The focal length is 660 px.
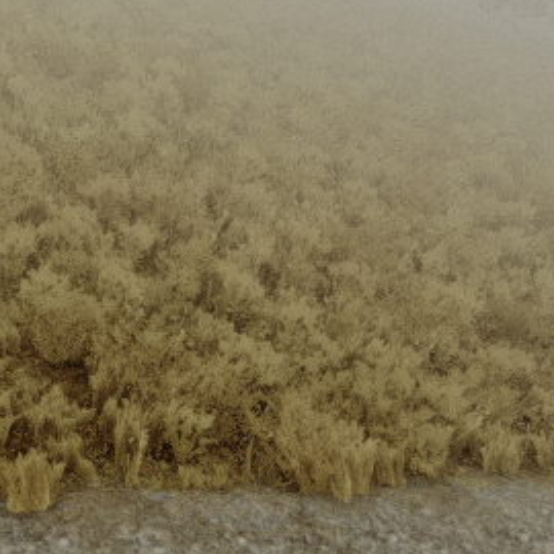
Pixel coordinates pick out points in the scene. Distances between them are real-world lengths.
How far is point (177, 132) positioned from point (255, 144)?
1.59m

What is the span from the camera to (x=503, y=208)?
10948mm

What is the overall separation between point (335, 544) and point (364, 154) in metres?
8.73

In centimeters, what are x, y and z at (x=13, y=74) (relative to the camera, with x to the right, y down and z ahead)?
(-388, -291, 963)

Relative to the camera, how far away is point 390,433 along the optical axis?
207 inches

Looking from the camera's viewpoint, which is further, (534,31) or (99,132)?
(534,31)

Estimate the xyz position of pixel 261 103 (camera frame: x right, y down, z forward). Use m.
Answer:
(-0.38, -2.93, 12.20)

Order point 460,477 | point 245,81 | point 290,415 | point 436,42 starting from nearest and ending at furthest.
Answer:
point 290,415 < point 460,477 < point 245,81 < point 436,42

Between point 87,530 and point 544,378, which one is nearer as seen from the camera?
point 87,530

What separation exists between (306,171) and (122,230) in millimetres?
3529

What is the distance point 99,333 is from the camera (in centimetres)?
504

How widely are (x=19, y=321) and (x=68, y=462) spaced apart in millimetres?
1289

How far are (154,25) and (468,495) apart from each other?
12.2m

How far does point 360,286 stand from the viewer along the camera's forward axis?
724 cm

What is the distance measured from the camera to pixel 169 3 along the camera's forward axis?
19.4 m

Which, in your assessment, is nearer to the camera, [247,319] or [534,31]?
[247,319]

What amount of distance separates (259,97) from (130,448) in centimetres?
1011

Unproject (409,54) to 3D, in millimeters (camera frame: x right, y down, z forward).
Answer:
(4017, -6996, 23923)

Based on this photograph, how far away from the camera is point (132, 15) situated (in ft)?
52.8

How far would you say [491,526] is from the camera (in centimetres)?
437

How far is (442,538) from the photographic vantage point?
13.4 feet

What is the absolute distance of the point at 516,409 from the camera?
6.35 meters

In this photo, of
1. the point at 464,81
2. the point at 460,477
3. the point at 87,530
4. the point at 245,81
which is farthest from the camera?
the point at 464,81
